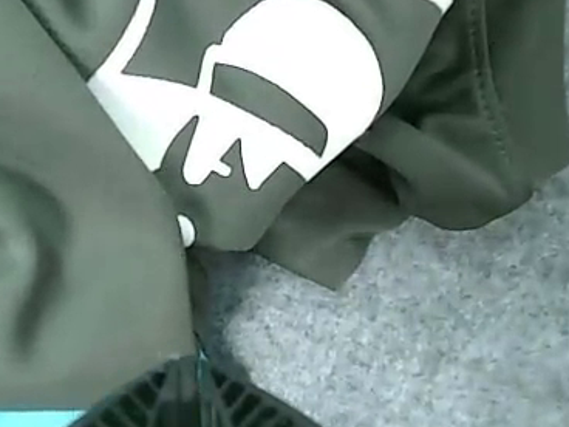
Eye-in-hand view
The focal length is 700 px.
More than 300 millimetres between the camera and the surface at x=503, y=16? No.
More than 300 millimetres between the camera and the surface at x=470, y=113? No.
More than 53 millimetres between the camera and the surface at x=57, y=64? Yes.
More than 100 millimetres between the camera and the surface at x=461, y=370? Yes.
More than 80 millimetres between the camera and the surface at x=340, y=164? Yes.
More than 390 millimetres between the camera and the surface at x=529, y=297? No.
